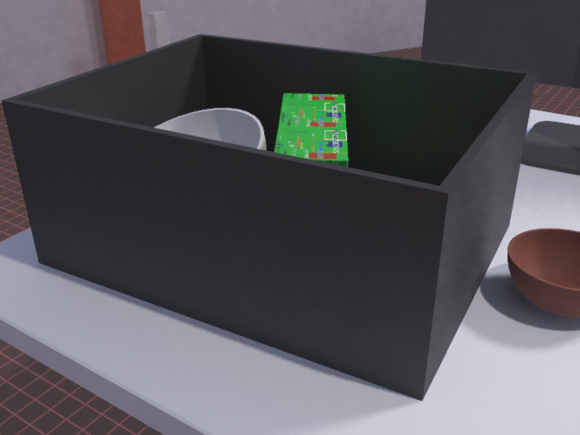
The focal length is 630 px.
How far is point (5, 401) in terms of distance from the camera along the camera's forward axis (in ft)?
4.768

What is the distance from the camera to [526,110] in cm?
60.7

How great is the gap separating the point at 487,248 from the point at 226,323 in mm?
248

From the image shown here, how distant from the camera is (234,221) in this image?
480 millimetres

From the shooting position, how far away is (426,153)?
698 mm

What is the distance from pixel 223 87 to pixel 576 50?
46.1 centimetres

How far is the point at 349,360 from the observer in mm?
483

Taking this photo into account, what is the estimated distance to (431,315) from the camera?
0.429m

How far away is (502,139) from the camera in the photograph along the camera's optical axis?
0.522 meters

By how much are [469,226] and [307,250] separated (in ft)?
0.405

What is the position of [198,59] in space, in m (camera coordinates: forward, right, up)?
(0.780, -0.114, 0.196)

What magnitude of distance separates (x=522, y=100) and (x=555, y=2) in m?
0.324

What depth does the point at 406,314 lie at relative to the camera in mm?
439

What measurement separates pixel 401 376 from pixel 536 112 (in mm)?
706

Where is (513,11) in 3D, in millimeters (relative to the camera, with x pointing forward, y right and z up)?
(844, 298, 274)

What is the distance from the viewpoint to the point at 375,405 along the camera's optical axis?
46.2 centimetres

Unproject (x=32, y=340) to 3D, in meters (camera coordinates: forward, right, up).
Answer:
(0.536, -0.221, -0.105)

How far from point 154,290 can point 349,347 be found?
0.619ft
